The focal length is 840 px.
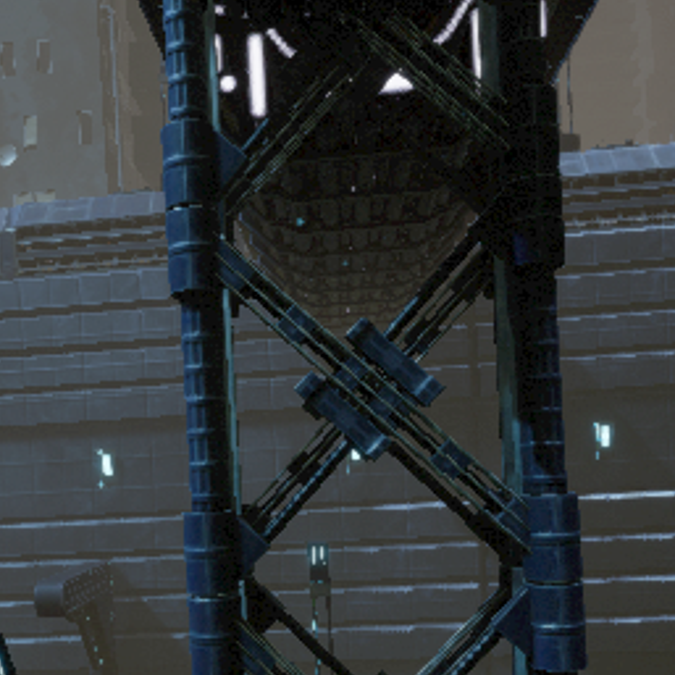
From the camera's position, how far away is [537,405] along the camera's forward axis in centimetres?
644

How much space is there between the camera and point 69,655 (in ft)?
62.0

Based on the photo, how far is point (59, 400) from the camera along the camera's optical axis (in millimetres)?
19864

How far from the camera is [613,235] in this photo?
20.4 metres

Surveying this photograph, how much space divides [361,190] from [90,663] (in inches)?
555

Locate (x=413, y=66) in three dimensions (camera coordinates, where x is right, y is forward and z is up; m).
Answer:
(0.52, 6.79, 1.94)

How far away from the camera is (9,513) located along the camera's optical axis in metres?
19.7

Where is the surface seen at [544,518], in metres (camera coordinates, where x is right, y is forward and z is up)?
(1.49, 6.22, -1.38)

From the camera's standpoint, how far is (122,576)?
19.2m

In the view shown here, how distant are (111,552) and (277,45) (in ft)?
47.2

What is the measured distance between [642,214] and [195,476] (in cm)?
1711

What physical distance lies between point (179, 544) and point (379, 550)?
15.6 ft

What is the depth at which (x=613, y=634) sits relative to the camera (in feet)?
62.5

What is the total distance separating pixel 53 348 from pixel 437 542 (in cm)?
1034

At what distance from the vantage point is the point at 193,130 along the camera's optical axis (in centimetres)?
666

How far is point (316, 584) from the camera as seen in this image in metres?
14.7

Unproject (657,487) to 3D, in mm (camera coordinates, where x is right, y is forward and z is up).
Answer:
(7283, 19985, -3638)

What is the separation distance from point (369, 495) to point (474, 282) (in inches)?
506
